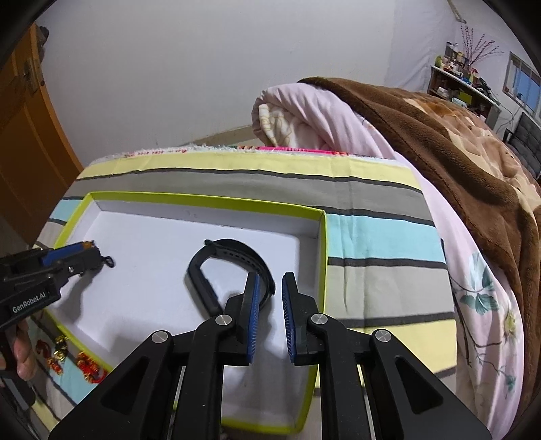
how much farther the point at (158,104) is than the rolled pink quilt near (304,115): 0.460 metres
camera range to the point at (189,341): 0.070 metres
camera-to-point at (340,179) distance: 0.215 metres
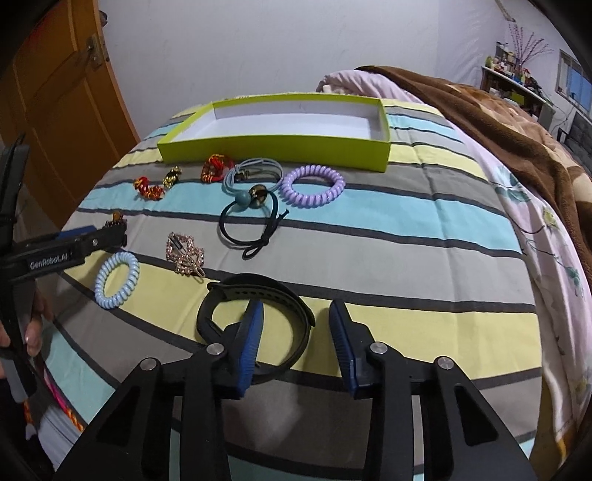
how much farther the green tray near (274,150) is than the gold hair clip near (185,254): 0.049 metres
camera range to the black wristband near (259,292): 0.128 metres
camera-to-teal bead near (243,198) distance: 0.177 metres
